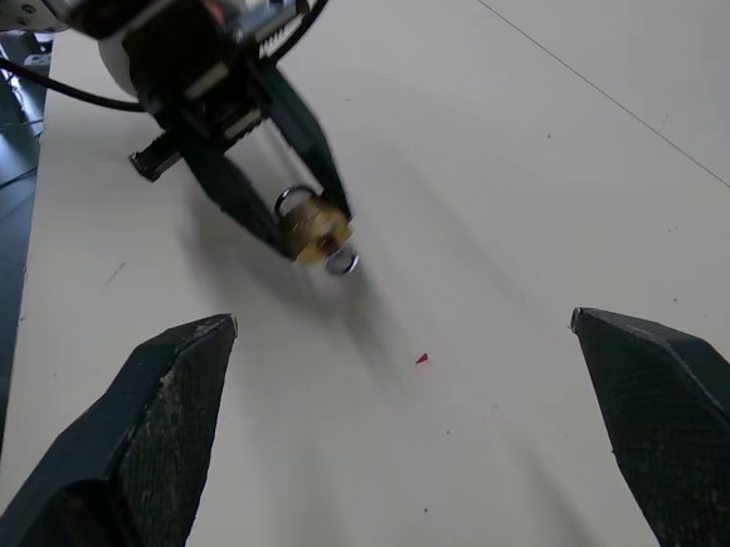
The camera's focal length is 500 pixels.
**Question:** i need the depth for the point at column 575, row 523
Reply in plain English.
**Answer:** The depth is 6.3 inches.

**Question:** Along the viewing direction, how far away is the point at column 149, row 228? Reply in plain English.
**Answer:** The depth is 10.0 inches.

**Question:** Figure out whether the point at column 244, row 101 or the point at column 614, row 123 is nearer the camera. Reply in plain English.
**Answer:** The point at column 244, row 101 is closer.

